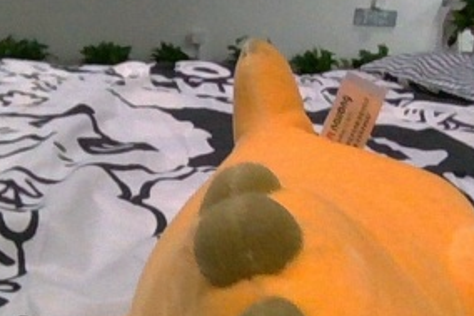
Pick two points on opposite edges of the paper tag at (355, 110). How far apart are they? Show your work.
Actual size ≈ 2.1 cm
Edge pixels: (334, 102), (376, 119)
Size in pixels = √((376 - 334)² + (119 - 102)²) = 45 px
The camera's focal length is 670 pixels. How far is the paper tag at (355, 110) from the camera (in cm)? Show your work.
Distance = focal length · actual size / size in pixels = 670 · 2.1 / 45 = 31.3 cm
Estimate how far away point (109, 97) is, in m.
0.924
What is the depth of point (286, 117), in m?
0.282
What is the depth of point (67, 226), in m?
0.473
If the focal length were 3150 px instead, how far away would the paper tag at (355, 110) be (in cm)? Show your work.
Distance = focal length · actual size / size in pixels = 3150 · 2.1 / 45 = 147.0 cm
